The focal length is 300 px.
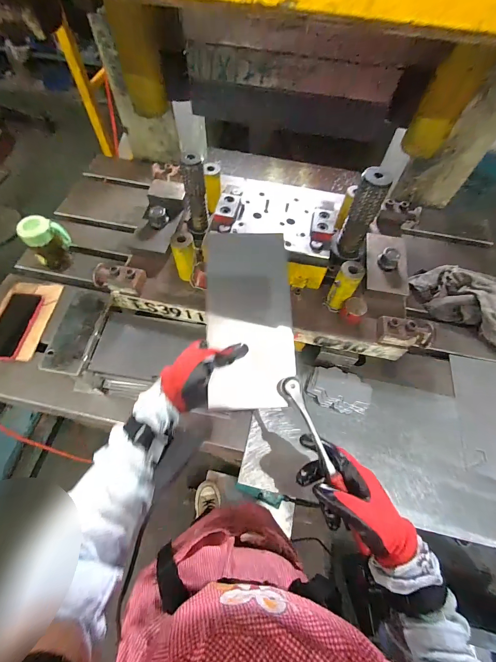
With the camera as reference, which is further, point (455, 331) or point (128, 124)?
point (128, 124)

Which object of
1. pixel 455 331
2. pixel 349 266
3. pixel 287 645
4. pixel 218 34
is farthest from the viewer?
pixel 455 331

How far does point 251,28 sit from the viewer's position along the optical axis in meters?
0.28

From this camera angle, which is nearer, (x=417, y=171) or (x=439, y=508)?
(x=439, y=508)

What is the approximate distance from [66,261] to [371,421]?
81.0 cm

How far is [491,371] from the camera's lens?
681 millimetres

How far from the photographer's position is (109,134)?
3.558 feet

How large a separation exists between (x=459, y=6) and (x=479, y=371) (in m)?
0.77

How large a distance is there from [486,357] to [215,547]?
715 mm

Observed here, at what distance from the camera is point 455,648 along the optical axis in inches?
11.82

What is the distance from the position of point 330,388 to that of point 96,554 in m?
0.46

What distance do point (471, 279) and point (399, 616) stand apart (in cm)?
71.0

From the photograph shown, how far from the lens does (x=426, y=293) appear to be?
0.74m

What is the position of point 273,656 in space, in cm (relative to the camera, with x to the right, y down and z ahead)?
(1.8, 23.3, 21.2)

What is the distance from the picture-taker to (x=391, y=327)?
0.52 metres

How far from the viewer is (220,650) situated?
209 mm

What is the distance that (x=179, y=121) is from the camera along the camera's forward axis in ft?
3.30

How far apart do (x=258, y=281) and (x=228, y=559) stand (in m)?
0.41

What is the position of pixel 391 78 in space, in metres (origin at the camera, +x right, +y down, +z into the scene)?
(0.141, -0.247, 0.290)

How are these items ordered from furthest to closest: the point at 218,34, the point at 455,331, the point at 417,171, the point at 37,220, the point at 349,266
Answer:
the point at 417,171
the point at 455,331
the point at 37,220
the point at 349,266
the point at 218,34

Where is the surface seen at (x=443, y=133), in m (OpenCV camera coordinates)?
(0.188, -0.190, 0.284)

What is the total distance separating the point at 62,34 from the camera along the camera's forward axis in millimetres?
830

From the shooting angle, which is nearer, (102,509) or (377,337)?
(102,509)
